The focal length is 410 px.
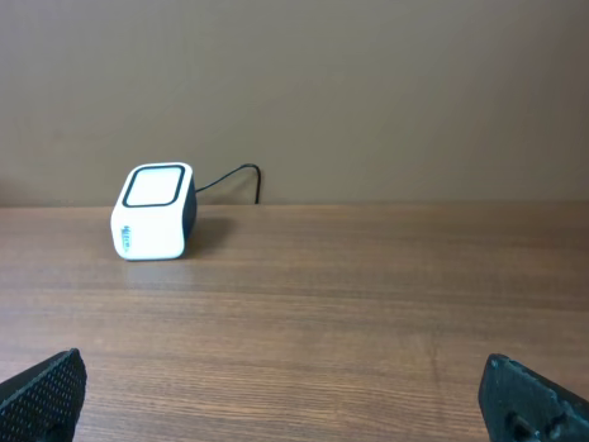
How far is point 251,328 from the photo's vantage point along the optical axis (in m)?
0.38

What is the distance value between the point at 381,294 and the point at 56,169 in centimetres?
55.4

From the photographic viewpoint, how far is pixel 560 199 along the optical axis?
0.59m

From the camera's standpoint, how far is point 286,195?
2.067 feet

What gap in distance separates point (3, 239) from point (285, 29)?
1.626ft

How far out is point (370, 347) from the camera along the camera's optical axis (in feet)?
1.15

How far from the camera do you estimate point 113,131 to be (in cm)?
61.4

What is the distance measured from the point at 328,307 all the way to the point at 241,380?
0.380 ft

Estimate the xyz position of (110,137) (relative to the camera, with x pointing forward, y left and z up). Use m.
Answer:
(0.619, 0.281, 0.128)

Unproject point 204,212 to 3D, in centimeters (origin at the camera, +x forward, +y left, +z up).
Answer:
(62.0, 13.7, 1.3)

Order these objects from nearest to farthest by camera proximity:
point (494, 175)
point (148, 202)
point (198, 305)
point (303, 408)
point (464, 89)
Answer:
1. point (303, 408)
2. point (198, 305)
3. point (148, 202)
4. point (464, 89)
5. point (494, 175)

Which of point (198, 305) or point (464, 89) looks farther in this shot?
point (464, 89)

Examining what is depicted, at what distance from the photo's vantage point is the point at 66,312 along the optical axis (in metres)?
0.42

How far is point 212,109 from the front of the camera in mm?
583

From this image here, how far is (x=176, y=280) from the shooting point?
457mm

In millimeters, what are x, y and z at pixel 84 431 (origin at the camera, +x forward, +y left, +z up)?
(290, 152, -152)

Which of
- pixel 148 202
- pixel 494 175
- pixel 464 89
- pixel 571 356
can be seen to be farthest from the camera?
pixel 494 175

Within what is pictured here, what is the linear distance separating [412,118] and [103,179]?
0.48m

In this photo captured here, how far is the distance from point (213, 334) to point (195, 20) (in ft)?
1.33

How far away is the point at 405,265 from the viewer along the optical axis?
1.512 feet

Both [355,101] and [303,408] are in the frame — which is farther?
[355,101]

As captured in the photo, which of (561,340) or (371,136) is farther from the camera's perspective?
(371,136)

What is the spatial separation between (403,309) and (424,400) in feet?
0.34
